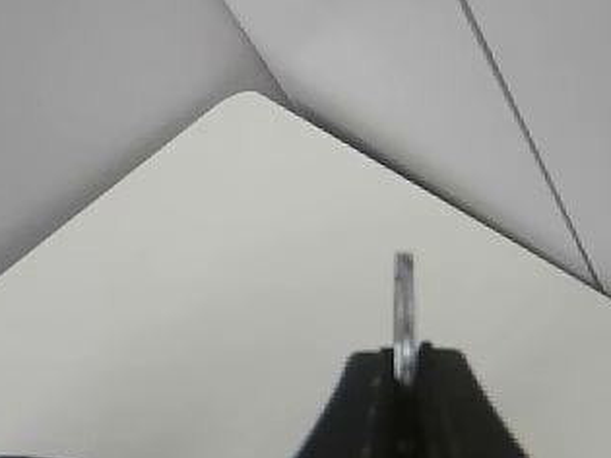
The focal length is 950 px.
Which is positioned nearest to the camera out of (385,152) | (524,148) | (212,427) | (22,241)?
(524,148)

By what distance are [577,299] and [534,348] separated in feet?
0.098

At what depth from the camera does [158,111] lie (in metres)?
0.765

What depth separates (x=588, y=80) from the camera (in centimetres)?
29.9

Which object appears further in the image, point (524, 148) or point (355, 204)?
point (355, 204)

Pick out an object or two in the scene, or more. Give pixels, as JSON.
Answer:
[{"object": "thin ring", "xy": [404, 305]}]

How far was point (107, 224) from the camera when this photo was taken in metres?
0.728

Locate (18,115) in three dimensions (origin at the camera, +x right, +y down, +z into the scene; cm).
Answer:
(-20.7, -8.3, 72.4)

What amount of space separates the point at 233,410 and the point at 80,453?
0.337 feet

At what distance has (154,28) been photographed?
73.6 centimetres

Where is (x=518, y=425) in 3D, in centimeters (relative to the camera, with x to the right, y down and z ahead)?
(8.8, 8.1, 38.6)

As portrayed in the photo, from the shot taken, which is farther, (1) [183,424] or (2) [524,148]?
(1) [183,424]

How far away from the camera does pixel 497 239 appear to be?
0.469 metres

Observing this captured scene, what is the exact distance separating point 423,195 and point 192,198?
0.207m

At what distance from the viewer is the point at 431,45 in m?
0.402

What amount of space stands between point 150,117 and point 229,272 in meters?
0.224

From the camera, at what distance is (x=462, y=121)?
1.422 feet

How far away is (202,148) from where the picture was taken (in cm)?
73.1
